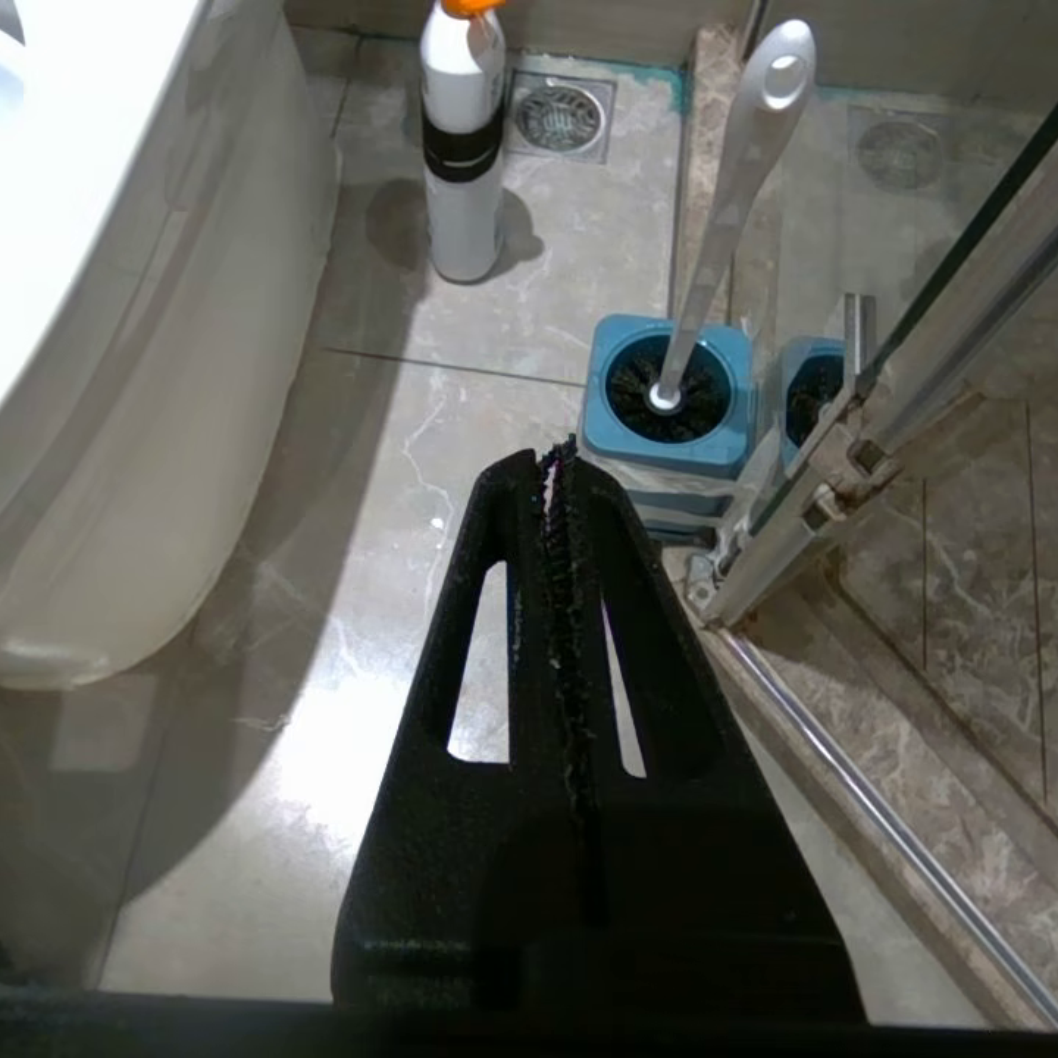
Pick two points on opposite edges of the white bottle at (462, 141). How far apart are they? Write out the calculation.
Real size: about 5.6 cm
Endpoints: (423, 141), (501, 141)
Size in the image = 501 - 423 = 78 px
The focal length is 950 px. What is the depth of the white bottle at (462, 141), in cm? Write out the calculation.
Distance = focal length * real size / size in the image = 950 * 5.6 / 78 = 68.2 cm
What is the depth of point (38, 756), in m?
0.69
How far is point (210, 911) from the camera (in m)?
0.65
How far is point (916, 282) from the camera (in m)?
0.37
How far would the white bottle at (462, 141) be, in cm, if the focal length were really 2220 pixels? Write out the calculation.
Distance = focal length * real size / size in the image = 2220 * 5.6 / 78 = 159.4 cm
